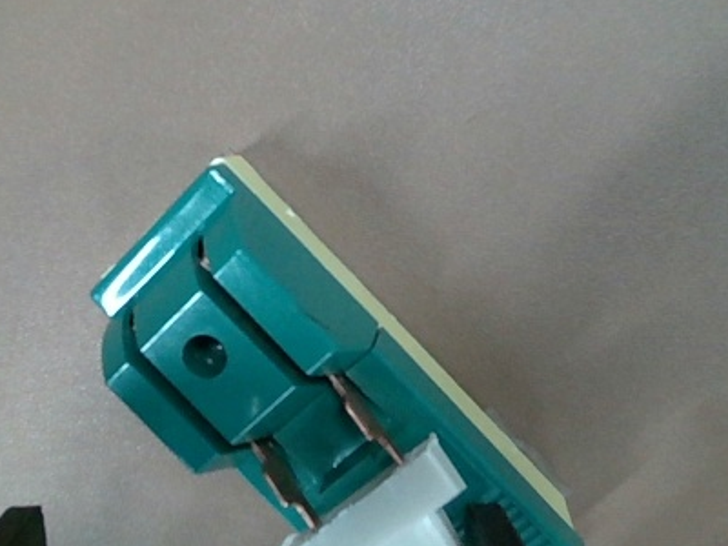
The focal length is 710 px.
does the surface at (199,368) sit further than 10 cm away from the lens
Yes or no? Yes
does the surface at (641,485) sit further than 9.2 cm away from the lens
Yes or no? Yes
does the surface at (11,166) sit further than 12 cm away from the lens
Yes or no? Yes
does the surface at (88,514) sit further than 40 cm away from the lens
Yes or no? No
does the surface at (450,255) sit further than 9.4 cm away from the lens
Yes or no? Yes
does the surface at (255,131) sit further than 10 cm away from the lens
Yes or no? Yes
The surface at (339,465) — depth? Roughly is fine. Approx. 15 cm
